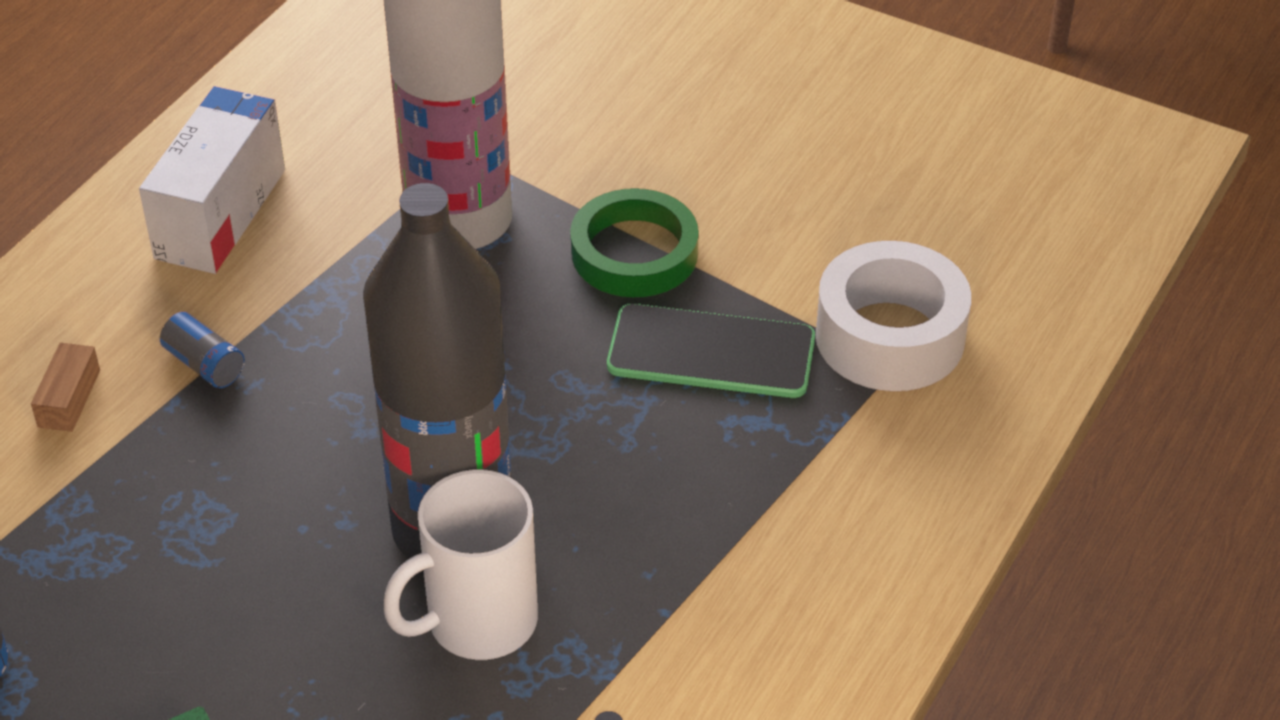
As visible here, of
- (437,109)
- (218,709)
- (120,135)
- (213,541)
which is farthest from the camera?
(120,135)

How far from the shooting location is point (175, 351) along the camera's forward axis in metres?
1.704

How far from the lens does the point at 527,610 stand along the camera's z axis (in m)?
1.519

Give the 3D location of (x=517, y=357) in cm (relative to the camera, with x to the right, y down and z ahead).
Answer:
(-9.4, -0.2, 172.7)

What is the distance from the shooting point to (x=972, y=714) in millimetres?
2439

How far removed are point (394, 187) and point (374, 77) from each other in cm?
14.7

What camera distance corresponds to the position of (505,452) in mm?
1538

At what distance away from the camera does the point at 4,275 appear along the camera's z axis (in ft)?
5.874

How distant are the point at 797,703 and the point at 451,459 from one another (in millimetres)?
283

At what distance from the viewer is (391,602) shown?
4.826 feet

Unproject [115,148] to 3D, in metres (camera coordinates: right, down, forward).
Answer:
(-0.721, -0.291, 3.089)

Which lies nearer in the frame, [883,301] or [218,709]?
[218,709]

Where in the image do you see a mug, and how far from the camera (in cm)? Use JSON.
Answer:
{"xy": [473, 586], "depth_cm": 147.1}

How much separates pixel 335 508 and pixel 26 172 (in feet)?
5.250

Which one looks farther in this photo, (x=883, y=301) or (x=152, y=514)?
(x=883, y=301)

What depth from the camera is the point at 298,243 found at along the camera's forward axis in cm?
181.7

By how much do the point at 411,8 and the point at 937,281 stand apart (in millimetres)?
448

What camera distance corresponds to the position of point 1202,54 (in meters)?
3.237
